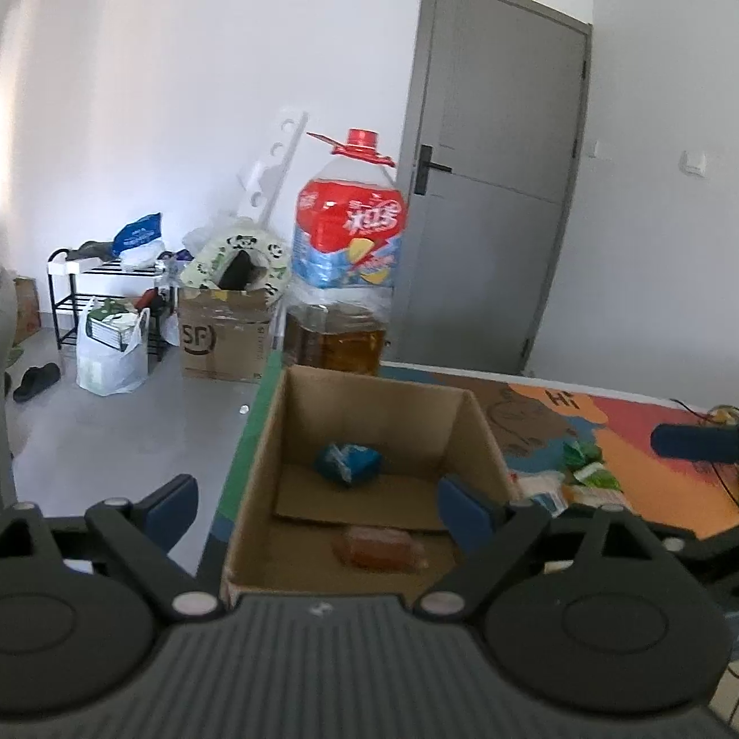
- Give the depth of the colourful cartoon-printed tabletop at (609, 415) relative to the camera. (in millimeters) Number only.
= 536
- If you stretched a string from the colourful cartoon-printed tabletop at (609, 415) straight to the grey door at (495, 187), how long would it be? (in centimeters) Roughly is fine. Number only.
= 153
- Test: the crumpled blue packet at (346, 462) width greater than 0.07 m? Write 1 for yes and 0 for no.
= 0
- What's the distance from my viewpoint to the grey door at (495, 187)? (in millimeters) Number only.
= 1686
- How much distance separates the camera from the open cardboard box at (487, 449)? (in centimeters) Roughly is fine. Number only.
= 28
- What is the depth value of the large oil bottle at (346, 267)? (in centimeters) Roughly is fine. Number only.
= 40
